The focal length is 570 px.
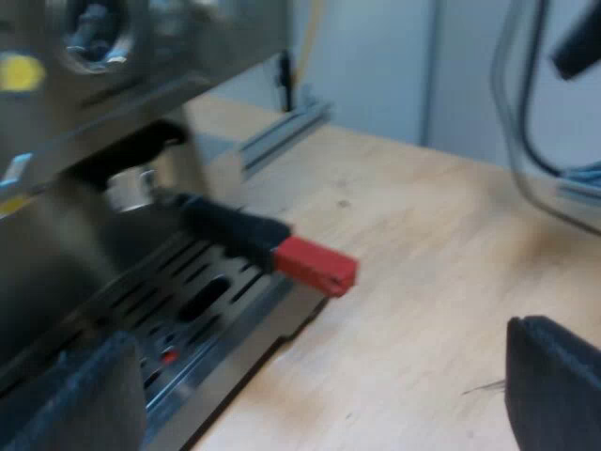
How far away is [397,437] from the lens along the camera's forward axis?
1.308 ft

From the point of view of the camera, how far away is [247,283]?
1.483 ft

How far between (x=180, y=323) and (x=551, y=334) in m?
0.347

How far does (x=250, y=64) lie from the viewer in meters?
0.366

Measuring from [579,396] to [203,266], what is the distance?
1.319 feet

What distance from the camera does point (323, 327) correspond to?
19.20 inches

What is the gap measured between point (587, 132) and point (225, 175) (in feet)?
3.362

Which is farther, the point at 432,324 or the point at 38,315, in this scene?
the point at 432,324

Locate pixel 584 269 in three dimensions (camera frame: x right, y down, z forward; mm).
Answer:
(255, 27, 530)

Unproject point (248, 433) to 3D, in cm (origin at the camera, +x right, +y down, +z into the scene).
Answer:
(-4.3, 13.8, 40.7)

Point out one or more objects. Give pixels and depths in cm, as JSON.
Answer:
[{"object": "drip tray", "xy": [188, 301], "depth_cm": 43.9}, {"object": "metal rail", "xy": [282, 132], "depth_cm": 74.5}, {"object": "espresso machine", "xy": [84, 113], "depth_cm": 26.6}]

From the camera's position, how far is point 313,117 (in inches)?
30.64

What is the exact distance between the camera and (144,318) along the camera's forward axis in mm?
427

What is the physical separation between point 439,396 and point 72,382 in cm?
37.1

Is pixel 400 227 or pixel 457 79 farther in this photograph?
pixel 457 79

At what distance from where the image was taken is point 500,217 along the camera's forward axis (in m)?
0.603

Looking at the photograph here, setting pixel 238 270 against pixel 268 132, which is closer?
pixel 238 270

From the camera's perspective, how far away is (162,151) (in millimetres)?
384
